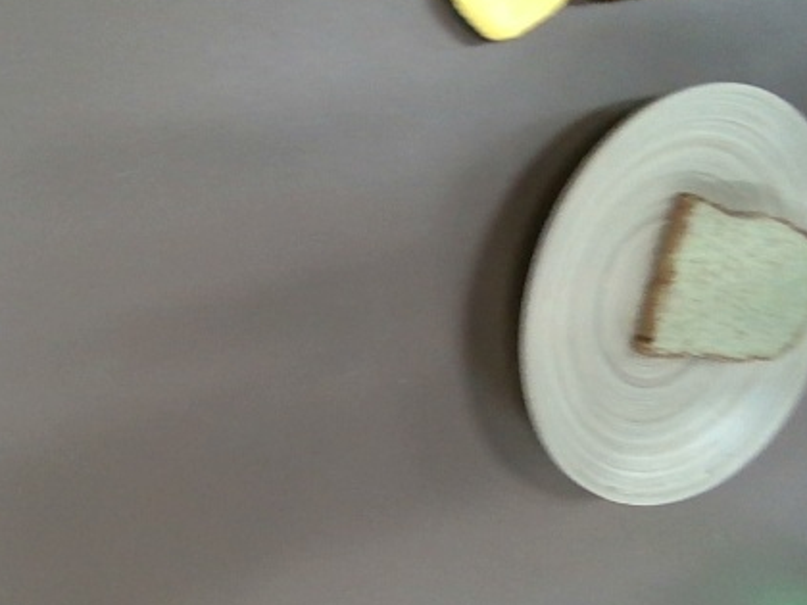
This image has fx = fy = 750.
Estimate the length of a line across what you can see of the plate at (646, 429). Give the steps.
Actual size ≈ 29.7 cm
Edges: (593, 490), (772, 95)
Size in the image = √((772 − 593)² + (490 − 95)²) = 434 px
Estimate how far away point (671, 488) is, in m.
0.59
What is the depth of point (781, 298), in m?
0.56
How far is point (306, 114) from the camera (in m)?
0.42
